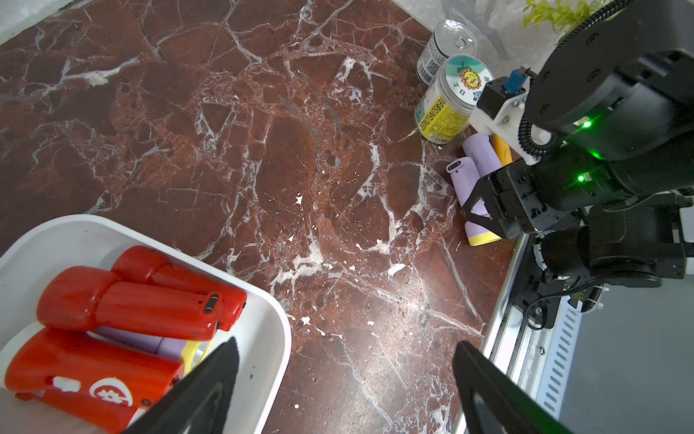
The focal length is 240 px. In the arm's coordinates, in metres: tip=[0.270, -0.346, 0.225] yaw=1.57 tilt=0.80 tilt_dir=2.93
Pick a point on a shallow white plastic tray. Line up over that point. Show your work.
Shallow white plastic tray: pixel (73, 240)
Spot straight below the gripper: (308, 316)
Gap right in the image ≈ -0.226 m
Gap up in the image ≈ 0.070 m
Image right, in the arm's axes = (cos(yaw), sin(yaw)) = (cos(1.57), sin(1.57)) = (0.001, 1.000)
Image up, in the arm's axes = (-sin(yaw), cos(yaw)) = (-1.000, 0.001)
Move = gap right × image right + gap up × image up = -0.226 × (0.001, 1.000) + 0.070 × (-1.000, 0.001) = (-0.070, -0.226) m
New position = tip + move = (0.270, -0.346) + (-0.070, -0.226) = (0.200, -0.572) m
Length of the move = √((-0.070)² + (-0.226)²) = 0.237 m
Lined up already (within 0.02 m)? 0.237 ≥ 0.02, so no
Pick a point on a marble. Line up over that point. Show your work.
Marble: pixel (218, 124)
Spot straight below the gripper: (308, 316)
Gap right in the image ≈ -0.131 m
Gap up in the image ≈ 0.231 m
Image right, in the arm's axes = (cos(yaw), sin(yaw)) = (cos(1.57), sin(1.57)) = (0.001, 1.000)
Image up, in the arm's axes = (-sin(yaw), cos(yaw)) = (-1.000, 0.001)
Move = gap right × image right + gap up × image up = -0.131 × (0.001, 1.000) + 0.231 × (-1.000, 0.001) = (-0.231, -0.131) m
New position = tip + move = (0.270, -0.346) + (-0.231, -0.131) = (0.039, -0.477) m
Length of the move = √((-0.231)² + (-0.131)²) = 0.266 m
Lined up already (within 0.02 m)? 0.266 ≥ 0.02, so no
